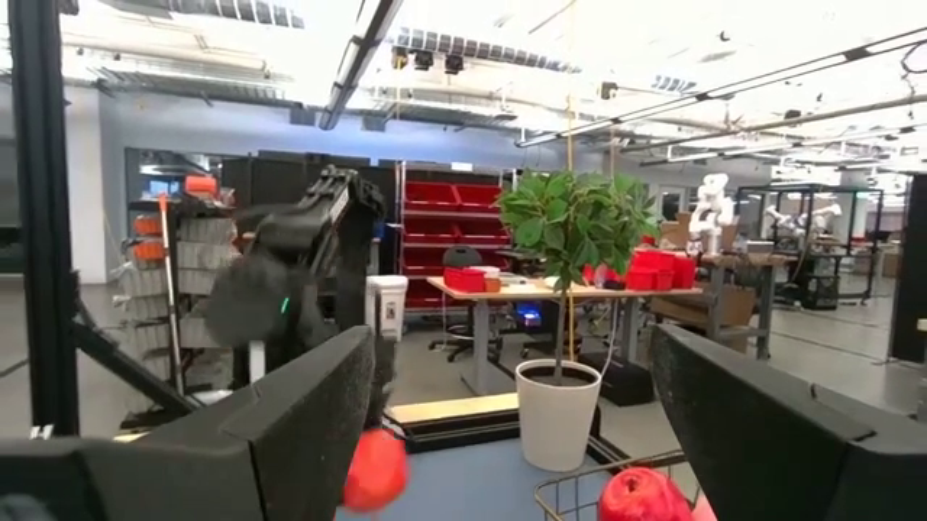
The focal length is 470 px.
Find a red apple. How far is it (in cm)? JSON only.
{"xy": [642, 497], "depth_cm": 40.6}
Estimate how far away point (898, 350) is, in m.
3.550
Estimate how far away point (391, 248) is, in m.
4.402
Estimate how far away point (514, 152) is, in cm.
538.0
